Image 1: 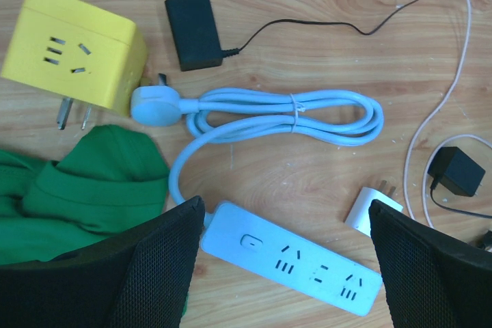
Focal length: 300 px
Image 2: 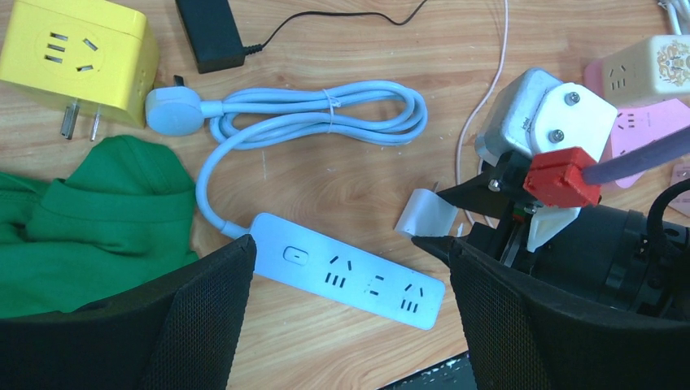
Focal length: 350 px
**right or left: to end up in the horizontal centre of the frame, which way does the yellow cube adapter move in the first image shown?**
Right.

